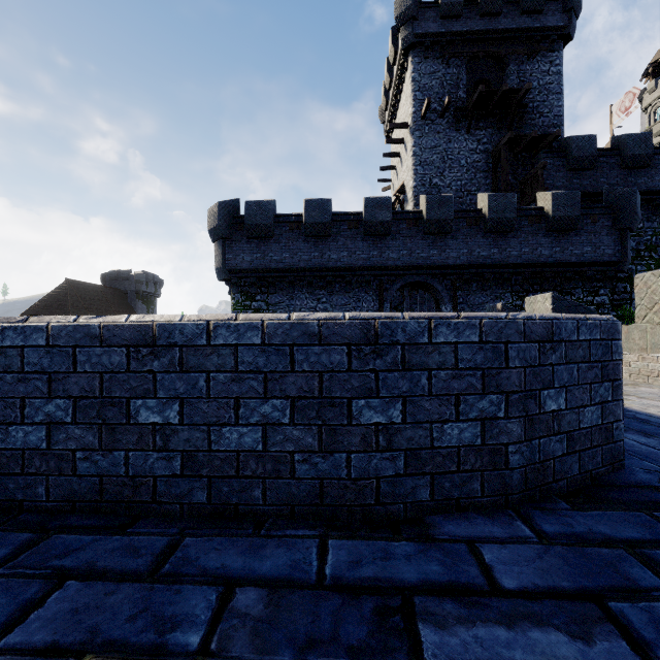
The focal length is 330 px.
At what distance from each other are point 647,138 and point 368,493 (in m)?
26.8

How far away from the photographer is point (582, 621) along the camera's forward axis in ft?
3.45

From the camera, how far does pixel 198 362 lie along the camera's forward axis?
1663 mm

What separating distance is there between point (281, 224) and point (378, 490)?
1690 cm

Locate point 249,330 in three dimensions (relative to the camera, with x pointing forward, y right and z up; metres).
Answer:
(1.65, -0.41, 0.00)

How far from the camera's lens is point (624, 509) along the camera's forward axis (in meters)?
1.66

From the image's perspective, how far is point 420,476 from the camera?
166 cm

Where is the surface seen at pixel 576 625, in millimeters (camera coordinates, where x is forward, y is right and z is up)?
(1039, 778, -930)

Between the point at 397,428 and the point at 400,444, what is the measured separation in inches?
3.3

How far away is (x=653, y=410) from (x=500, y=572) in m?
3.96

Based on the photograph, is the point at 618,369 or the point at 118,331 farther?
the point at 618,369

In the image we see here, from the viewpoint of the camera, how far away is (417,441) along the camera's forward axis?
1658 mm

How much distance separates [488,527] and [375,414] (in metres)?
0.73

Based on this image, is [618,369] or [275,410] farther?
[618,369]

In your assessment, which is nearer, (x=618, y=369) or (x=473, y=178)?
(x=618, y=369)

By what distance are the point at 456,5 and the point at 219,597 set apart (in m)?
30.4

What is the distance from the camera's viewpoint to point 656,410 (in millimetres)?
3783

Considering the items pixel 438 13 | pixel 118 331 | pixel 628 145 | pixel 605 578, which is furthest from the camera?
pixel 438 13

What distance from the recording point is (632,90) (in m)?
33.4

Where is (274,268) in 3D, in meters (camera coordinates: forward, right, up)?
(17.03, -2.85, 3.17)

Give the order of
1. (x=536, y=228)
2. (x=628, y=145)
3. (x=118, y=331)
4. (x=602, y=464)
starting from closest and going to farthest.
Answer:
(x=118, y=331), (x=602, y=464), (x=536, y=228), (x=628, y=145)

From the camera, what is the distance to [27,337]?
1710 millimetres

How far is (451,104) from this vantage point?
21.8 metres
